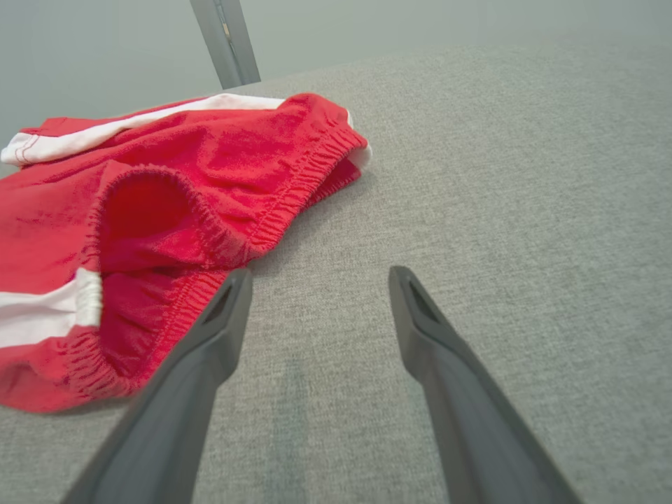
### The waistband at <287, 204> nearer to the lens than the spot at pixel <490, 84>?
yes

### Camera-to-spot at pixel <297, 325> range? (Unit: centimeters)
14.6 cm

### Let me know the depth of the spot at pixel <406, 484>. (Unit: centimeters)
11.0 cm

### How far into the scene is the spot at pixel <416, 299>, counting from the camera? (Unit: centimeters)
9.5 cm

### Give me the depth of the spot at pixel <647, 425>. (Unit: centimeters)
11.4 cm

